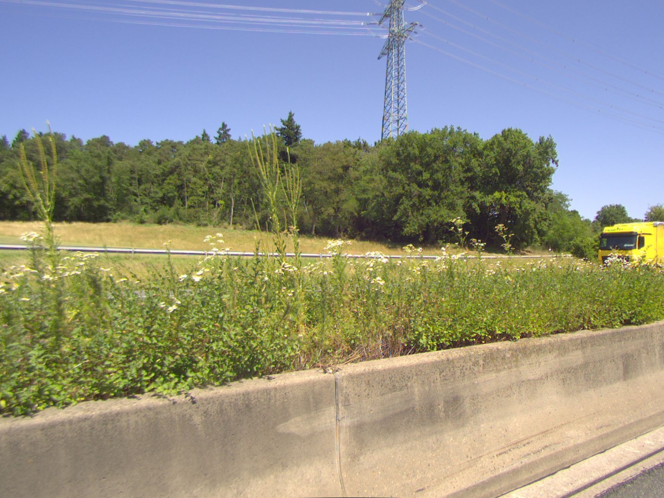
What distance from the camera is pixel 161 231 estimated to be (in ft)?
245

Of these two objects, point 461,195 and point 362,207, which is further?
point 362,207

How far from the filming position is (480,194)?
58950mm

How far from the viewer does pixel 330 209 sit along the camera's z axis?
228 ft

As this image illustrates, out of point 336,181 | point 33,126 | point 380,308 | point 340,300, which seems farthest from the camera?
point 336,181

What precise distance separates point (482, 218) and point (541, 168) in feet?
39.3

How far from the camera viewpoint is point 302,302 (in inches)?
147

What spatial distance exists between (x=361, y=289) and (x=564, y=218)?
71053 millimetres

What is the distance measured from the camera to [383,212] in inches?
2504

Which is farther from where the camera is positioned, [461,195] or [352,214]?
[352,214]

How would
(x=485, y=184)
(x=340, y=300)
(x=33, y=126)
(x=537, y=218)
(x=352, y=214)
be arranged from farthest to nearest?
1. (x=352, y=214)
2. (x=485, y=184)
3. (x=537, y=218)
4. (x=340, y=300)
5. (x=33, y=126)

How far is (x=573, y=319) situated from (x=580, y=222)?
247 ft

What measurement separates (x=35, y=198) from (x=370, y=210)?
225ft

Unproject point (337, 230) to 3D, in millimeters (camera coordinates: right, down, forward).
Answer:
(1030, -3204, 76226)

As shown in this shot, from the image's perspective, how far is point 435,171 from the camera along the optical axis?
5597 cm

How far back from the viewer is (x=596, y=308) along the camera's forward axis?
3.73m

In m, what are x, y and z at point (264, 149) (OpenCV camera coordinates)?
(-0.50, -0.72, 3.11)

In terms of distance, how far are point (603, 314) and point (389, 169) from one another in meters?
57.0

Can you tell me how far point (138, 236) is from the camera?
229 ft

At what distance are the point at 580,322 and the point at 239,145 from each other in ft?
11.0

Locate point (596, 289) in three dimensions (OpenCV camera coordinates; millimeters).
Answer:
(2592, 386, 3869)

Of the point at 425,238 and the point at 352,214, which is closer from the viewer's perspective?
the point at 425,238

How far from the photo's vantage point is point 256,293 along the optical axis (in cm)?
286
